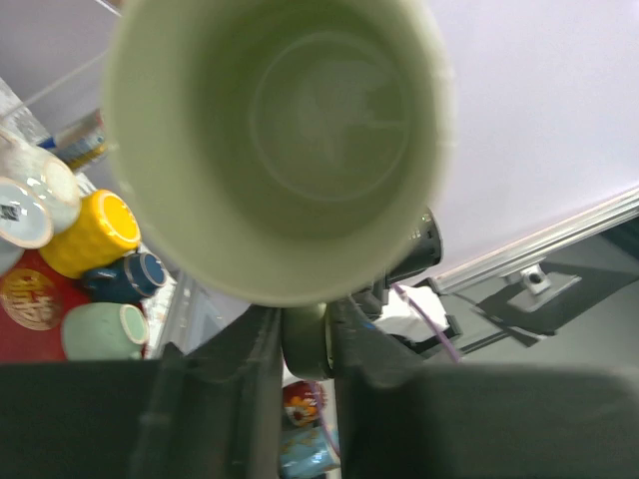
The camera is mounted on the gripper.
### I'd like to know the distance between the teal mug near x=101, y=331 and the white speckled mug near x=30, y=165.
That's roughly 18.6 cm.

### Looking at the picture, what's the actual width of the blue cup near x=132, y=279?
About 5.9 cm, judging by the image.

